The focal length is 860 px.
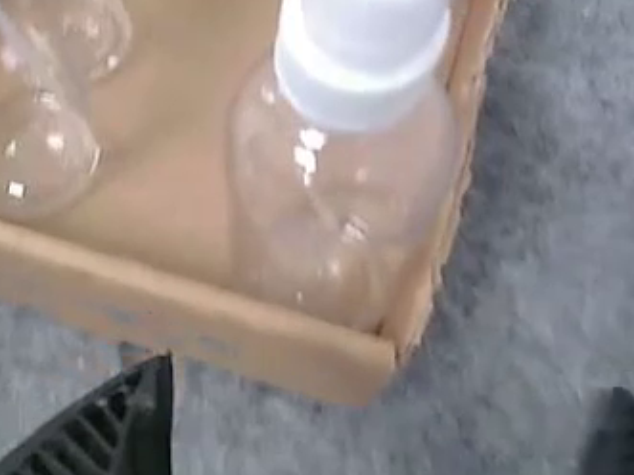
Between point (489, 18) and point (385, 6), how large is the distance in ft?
0.367

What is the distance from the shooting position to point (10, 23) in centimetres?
19.2

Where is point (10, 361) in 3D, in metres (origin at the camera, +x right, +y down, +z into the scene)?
(-0.079, 0.032, 0.218)

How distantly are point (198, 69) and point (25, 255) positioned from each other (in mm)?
93

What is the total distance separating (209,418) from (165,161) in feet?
0.241

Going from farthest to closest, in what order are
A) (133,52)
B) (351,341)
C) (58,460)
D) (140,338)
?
(133,52), (140,338), (351,341), (58,460)

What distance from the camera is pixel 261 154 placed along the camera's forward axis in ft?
0.520

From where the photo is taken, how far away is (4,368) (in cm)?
21.7

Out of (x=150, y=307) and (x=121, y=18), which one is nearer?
(x=150, y=307)

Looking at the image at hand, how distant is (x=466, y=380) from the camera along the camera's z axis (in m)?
0.223

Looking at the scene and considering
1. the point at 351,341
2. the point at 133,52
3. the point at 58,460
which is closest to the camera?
the point at 58,460

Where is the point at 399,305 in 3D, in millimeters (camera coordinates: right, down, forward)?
(18, 15, 191)

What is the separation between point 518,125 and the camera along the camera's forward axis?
0.832 ft

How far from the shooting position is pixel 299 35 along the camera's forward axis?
0.130 m

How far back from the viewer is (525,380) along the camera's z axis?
22.4cm

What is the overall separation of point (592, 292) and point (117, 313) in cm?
12.5

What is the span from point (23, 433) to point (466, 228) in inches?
5.04

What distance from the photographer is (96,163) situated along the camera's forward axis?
0.240 metres

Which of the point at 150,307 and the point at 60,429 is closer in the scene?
the point at 60,429

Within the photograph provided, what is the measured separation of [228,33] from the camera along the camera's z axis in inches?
10.18

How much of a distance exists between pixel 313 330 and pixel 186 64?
4.43 inches

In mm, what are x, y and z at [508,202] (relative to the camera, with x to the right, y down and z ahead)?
(53, -10, 244)
